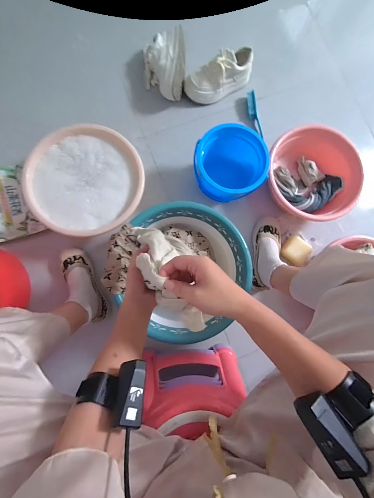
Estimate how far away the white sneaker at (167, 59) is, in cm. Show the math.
Opposite edges: (175, 27), (177, 101)
Real size parallel to the image plane ~ 24.8 cm
Apparent size = sqrt((177 - 175)**2 + (101 - 27)**2) = 74 px
Focal length ~ 230 px
Depth = focal length * real size / apparent size = 230 * 24.8 / 74 = 77.1 cm
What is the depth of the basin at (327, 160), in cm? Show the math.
Opposite edges: (315, 124), (315, 221)
Real size parallel to the image plane ~ 31.7 cm
Apparent size = 221 - 124 = 97 px
Depth = focal length * real size / apparent size = 230 * 31.7 / 97 = 75.2 cm
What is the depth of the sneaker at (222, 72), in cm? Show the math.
Opposite edges: (188, 98), (252, 50)
Real size parallel to the image plane ~ 26.6 cm
Apparent size = sqrt((252 - 188)**2 + (98 - 50)**2) = 80 px
Depth = focal length * real size / apparent size = 230 * 26.6 / 80 = 76.5 cm
